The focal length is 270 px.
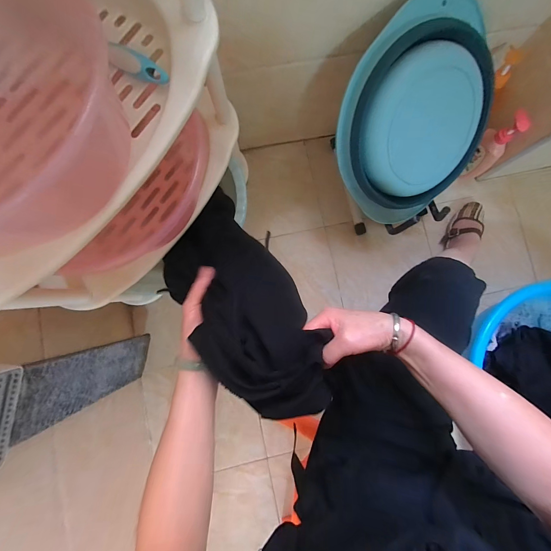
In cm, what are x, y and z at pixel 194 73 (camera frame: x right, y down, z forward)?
(-9.4, -24.1, 32.2)

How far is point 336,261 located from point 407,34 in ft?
1.716

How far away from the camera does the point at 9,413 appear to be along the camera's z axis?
0.368 meters

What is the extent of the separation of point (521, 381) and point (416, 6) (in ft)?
2.555

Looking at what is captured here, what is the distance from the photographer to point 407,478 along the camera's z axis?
0.378m

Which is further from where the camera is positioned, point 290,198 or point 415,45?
point 290,198

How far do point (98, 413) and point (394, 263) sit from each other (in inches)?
32.68

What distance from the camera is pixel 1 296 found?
0.982 ft

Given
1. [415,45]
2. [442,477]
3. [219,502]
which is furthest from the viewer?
[219,502]

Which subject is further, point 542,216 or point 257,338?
point 542,216

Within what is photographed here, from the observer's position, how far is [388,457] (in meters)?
0.402

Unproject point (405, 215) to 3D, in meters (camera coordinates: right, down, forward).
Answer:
(0.331, -0.153, 0.670)

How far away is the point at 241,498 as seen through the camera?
76.0cm

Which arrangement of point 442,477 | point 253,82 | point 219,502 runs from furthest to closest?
point 219,502, point 253,82, point 442,477

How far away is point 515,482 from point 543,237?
0.859 metres

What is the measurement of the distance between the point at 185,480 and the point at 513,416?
0.360 meters

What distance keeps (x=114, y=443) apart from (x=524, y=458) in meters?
0.743

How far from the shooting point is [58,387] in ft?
1.485

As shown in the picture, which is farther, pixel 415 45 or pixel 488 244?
pixel 488 244

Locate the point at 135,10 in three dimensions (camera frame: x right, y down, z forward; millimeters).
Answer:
(-176, -336, 346)

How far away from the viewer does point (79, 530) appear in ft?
1.670

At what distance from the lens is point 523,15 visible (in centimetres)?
50.3

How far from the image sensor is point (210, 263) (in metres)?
0.429
